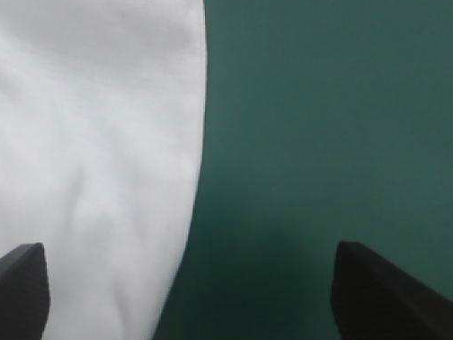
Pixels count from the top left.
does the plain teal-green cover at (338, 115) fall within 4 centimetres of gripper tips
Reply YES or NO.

NO.

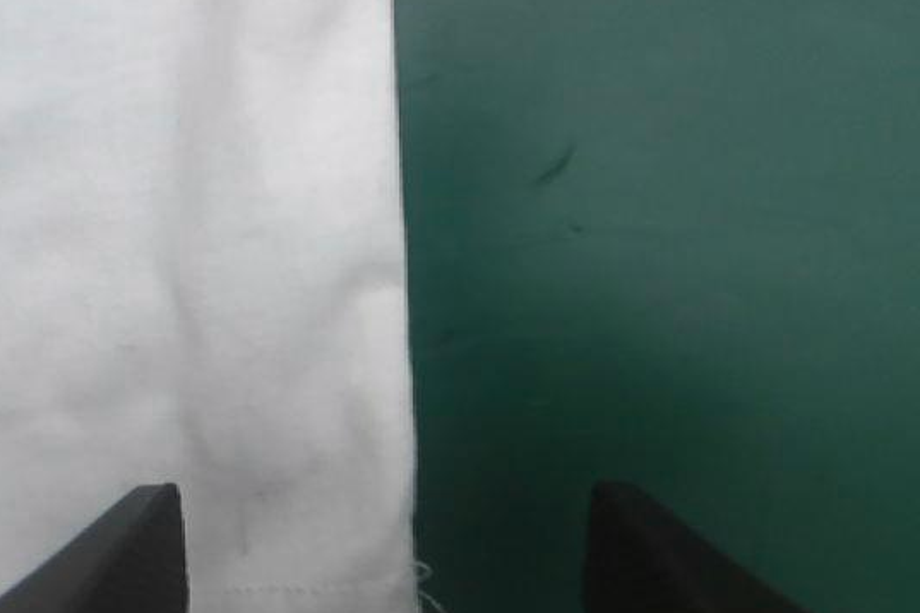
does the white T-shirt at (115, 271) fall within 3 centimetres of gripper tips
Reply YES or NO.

NO.

